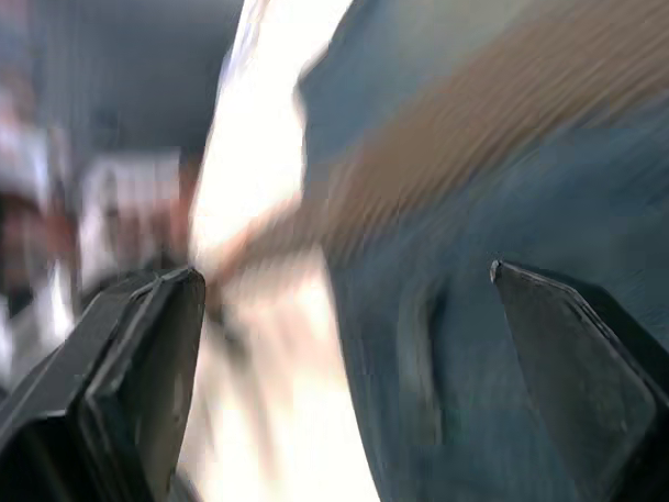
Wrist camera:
(1) The spot at pixel (571, 127) is how far from the camera? Use millimeters.
Solution: I'd say 150 mm.
(2) Does the spot at pixel (592, 447) or the spot at pixel (300, 358) sit farther from the camera?
Solution: The spot at pixel (300, 358) is the farther one.
(3) whats closer to the camera the spot at pixel (498, 129) or the spot at pixel (528, 378)
Solution: Closer: the spot at pixel (528, 378)
